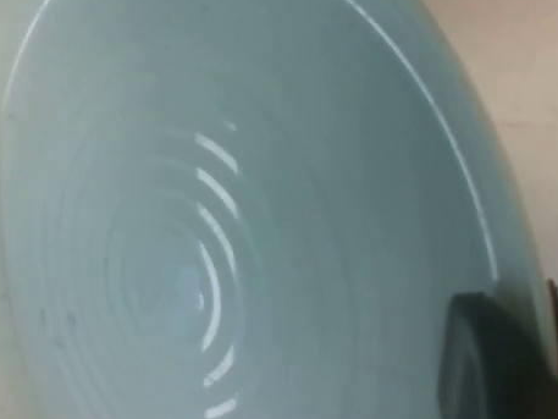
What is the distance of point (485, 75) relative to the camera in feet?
0.580

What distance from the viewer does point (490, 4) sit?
0.573 ft

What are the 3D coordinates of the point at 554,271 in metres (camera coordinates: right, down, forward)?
(0.063, 0.014, 0.174)

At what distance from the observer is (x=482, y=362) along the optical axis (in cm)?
9.5

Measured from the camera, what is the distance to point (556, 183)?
171 millimetres

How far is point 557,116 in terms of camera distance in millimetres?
170

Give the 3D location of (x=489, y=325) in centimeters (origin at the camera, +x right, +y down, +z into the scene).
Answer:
(2.8, 1.6, 10.3)

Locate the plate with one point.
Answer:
(219, 213)

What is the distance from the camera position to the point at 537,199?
0.174m

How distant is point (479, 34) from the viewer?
17.7 cm

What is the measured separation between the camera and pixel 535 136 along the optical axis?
6.80 inches
